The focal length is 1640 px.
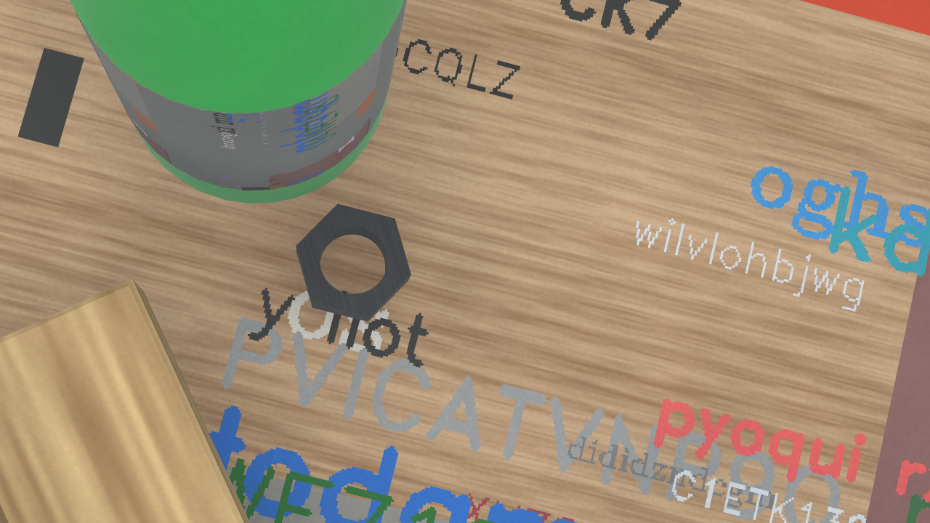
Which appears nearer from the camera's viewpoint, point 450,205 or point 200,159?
point 200,159

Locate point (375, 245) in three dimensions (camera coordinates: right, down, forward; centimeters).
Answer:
(-1.7, -0.3, 31.8)

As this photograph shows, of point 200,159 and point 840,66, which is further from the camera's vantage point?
point 840,66

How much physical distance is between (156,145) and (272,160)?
0.028 m

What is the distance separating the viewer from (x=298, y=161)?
0.925 ft

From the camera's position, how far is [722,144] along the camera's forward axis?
32.7 cm

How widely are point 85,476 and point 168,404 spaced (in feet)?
0.062

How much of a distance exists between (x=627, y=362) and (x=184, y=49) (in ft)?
0.433

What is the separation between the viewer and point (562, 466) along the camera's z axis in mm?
315

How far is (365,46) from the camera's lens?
0.230m

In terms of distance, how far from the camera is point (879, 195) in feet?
1.077

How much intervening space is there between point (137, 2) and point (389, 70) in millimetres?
72

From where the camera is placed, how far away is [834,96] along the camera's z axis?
330mm

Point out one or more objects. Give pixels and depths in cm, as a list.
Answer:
- nut [359,226]: 30.7 cm

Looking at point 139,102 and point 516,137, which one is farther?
point 516,137

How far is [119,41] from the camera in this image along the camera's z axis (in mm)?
221

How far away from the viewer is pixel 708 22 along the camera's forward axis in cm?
33.0

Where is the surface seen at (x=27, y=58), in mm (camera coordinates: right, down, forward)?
(-84, -39, 316)
